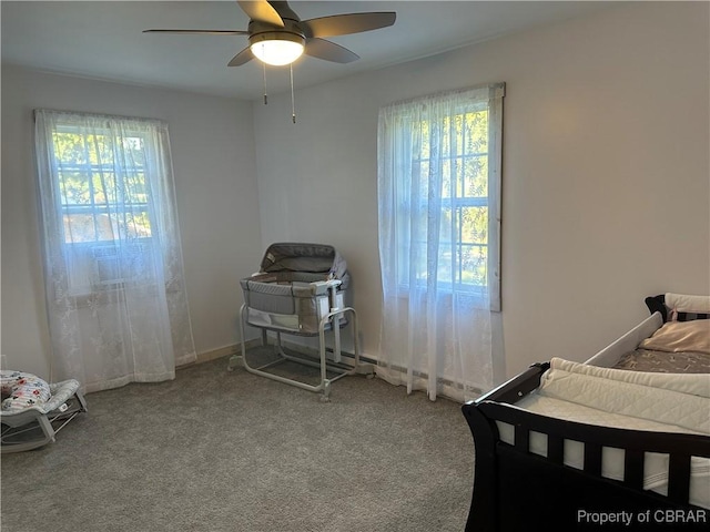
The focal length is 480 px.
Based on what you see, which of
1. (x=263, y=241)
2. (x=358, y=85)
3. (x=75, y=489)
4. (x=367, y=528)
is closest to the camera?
(x=367, y=528)

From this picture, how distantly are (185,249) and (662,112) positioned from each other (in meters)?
3.59

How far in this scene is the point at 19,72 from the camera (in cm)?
325

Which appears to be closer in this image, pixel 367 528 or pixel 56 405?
pixel 367 528

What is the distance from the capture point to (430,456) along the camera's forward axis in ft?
8.70

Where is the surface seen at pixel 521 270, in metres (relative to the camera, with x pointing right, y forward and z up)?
(1.04, 2.98, -0.03)

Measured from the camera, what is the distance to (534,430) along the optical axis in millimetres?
1362

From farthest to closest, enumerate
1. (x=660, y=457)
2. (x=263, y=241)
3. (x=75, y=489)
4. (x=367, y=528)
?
1. (x=263, y=241)
2. (x=75, y=489)
3. (x=367, y=528)
4. (x=660, y=457)

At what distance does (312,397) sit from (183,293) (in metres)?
1.50

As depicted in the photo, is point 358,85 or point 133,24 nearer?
point 133,24

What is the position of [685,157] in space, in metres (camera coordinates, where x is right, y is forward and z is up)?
(1.60, 2.32, 0.52)

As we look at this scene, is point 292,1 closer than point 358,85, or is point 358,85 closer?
point 292,1

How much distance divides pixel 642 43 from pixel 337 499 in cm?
270

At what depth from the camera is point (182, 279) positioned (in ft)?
13.5

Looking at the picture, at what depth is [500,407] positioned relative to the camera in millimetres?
1412

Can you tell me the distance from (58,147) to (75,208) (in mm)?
440

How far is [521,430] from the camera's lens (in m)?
1.38

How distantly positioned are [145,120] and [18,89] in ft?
2.74

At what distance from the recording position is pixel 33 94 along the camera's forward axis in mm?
3326

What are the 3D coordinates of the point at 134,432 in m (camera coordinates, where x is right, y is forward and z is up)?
(-1.41, 3.05, -1.07)

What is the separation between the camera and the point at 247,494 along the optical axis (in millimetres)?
2361

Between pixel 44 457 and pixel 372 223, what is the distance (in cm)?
263

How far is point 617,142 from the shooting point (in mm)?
2525
